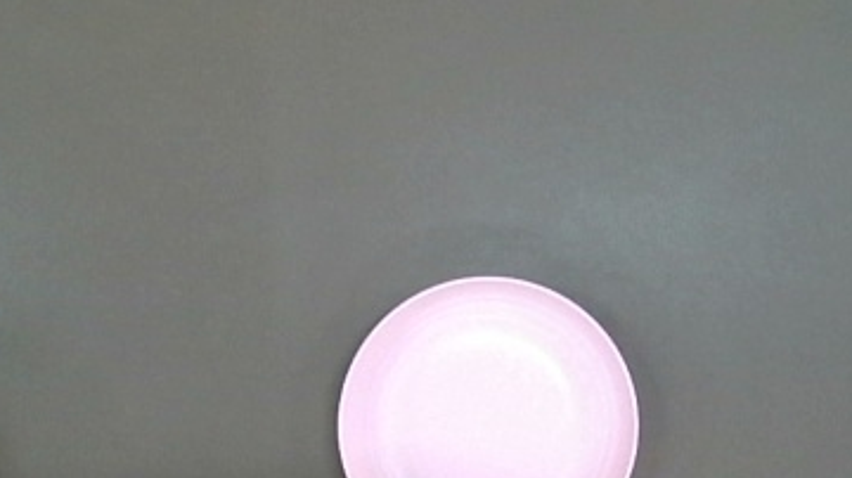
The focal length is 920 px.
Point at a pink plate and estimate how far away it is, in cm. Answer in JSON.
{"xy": [486, 420], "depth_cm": 61.6}
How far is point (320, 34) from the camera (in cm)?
60.9
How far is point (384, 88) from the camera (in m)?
0.611
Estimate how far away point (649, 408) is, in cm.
62.2
